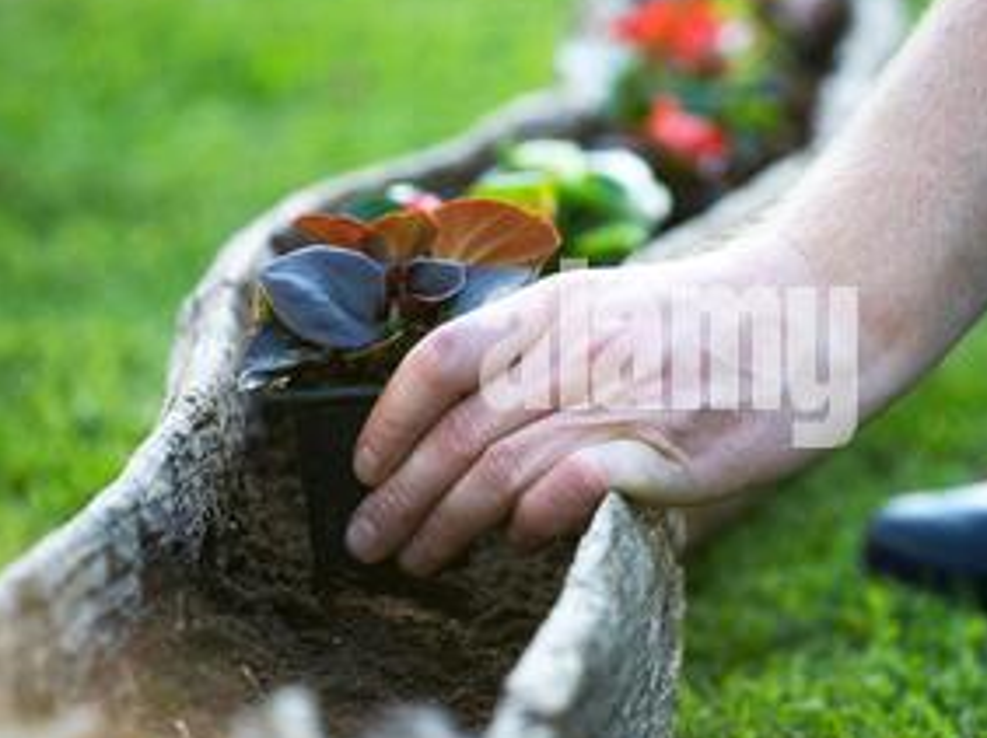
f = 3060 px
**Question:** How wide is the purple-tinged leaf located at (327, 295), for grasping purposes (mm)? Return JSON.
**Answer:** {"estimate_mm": 35}

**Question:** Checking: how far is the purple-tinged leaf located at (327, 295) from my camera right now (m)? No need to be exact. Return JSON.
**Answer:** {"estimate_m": 1.09}

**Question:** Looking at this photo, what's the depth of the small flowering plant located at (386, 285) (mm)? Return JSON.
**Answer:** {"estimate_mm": 1111}

